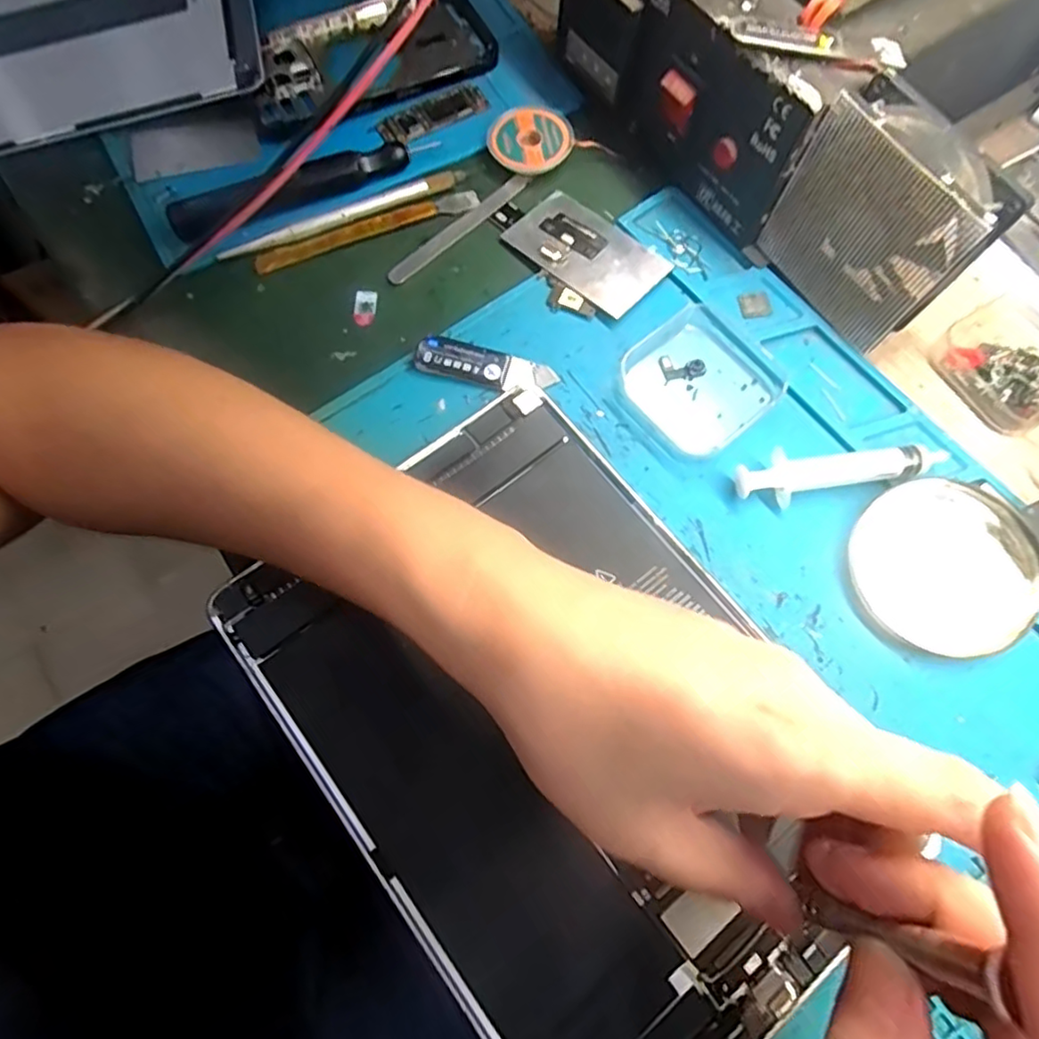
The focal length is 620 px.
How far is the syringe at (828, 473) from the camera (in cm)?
27.5
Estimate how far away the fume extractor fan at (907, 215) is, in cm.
27.3
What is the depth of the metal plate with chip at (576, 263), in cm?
31.8
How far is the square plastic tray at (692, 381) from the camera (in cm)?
29.1
